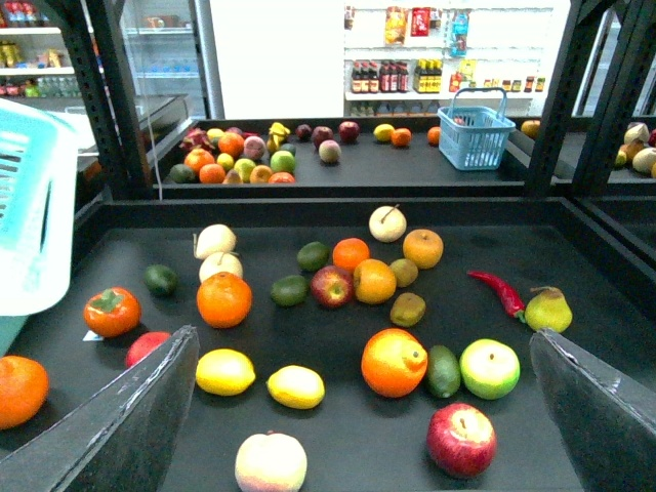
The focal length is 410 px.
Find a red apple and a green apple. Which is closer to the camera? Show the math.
Red apple: pixel (459, 438), depth ≈ 47.9 cm
Green apple: pixel (489, 367), depth ≈ 57.9 cm
Comparison: 47.9 < 57.9
Answer: red apple
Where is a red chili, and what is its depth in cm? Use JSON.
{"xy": [498, 291], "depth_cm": 80.0}
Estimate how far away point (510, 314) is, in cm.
74.7
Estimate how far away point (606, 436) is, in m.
0.08
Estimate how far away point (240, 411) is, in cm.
58.4
